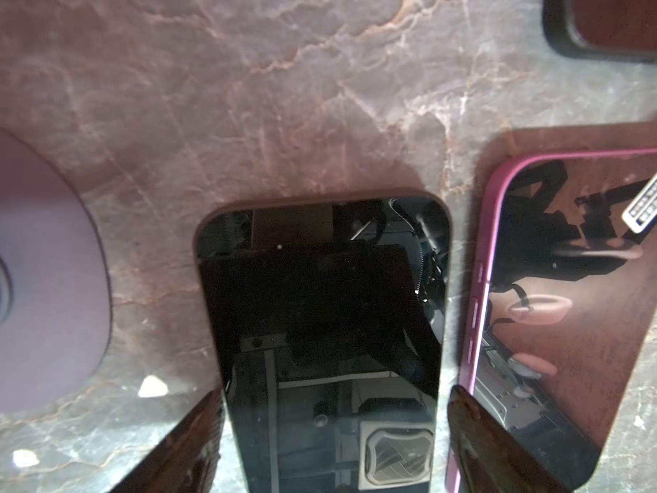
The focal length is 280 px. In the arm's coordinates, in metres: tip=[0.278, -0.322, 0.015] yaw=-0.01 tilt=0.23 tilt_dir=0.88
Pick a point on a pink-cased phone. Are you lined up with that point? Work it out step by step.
Pink-cased phone: pixel (515, 165)
Where the gripper would land: (331, 395)
Offset right in the picture ≈ 0.051 m
Offset up in the picture ≈ 0.074 m
Picture right, in the arm's axes = (cos(yaw), sin(yaw)) = (cos(-0.01), sin(-0.01)) = (1.000, -0.010)
Picture up, in the arm's axes = (-sin(yaw), cos(yaw)) = (0.010, 1.000)
Move = offset right × picture right + offset up × picture up = 0.051 × (1.000, -0.010) + 0.074 × (0.010, 1.000) = (0.052, 0.073) m
Goal = tip + move = (0.278, -0.322) + (0.052, 0.073) = (0.330, -0.249) m
Length of the move = √(0.052² + 0.073²) = 0.090 m
Lined up (within 0.02 m)? 0.090 ≥ 0.02, so no
